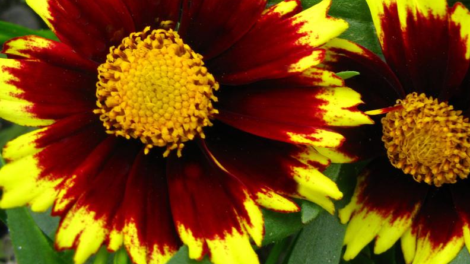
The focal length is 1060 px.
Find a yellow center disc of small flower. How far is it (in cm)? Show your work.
Pixel: (155, 90)
Endpoints: (110, 50), (203, 134)
Apparent span = √((203 - 110)² + (134 - 50)²) = 125 px
True span ≈ 1.4 cm
Depth = focal length · true span / apparent span = 1060 · 1.4 / 125 = 11.9 cm
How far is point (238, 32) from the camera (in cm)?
11.8
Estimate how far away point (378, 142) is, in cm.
12.3
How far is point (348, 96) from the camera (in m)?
0.12
